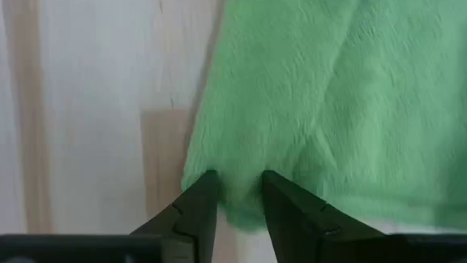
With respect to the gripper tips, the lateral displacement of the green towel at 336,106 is 3.9 cm right.
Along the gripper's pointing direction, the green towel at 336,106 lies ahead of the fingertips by 0.8 cm.
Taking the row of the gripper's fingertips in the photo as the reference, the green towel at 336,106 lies above it.
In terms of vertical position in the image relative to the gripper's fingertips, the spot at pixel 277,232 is further down.
